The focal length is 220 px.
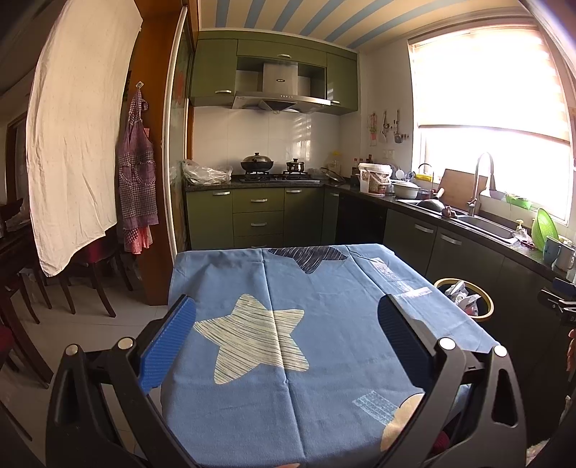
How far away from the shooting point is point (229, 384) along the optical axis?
0.247 m

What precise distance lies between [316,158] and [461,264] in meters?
2.008

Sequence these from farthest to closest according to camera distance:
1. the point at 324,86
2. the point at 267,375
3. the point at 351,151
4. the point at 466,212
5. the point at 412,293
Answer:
the point at 351,151 → the point at 324,86 → the point at 466,212 → the point at 412,293 → the point at 267,375

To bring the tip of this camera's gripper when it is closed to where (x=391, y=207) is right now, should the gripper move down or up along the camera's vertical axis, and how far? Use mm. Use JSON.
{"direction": "up", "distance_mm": 200}

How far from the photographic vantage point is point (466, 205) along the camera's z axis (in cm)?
97.6

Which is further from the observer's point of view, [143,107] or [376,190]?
[376,190]

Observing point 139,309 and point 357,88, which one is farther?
point 357,88

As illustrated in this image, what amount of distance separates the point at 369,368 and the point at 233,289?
329 millimetres

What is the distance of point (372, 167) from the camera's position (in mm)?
1366

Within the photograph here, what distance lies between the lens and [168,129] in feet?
3.384

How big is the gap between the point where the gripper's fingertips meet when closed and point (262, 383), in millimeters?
212

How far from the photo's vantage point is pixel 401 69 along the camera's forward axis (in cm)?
136.8

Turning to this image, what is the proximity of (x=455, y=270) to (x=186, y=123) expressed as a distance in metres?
2.245

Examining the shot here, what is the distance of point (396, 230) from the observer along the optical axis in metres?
1.178

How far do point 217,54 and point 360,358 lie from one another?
2315mm

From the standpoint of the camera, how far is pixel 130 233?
1068 mm

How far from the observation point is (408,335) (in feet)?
0.243

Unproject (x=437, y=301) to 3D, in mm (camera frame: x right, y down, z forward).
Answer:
(355, 154, 416)

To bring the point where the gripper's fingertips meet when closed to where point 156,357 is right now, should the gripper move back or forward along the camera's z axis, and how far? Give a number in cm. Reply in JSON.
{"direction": "back", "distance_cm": 6.3}

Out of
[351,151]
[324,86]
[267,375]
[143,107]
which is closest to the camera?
[267,375]

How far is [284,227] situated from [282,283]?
1.532 metres

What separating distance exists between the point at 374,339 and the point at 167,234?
4.136 ft

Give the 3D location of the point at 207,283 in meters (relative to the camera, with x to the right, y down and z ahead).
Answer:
(-0.185, 0.112, 0.492)

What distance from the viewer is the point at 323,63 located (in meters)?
1.730

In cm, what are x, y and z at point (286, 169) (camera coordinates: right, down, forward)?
(0.1, -71.6, 231.8)

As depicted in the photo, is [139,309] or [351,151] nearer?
[139,309]

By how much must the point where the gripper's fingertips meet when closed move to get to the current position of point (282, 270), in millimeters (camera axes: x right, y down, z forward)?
(-9, 54, 437)
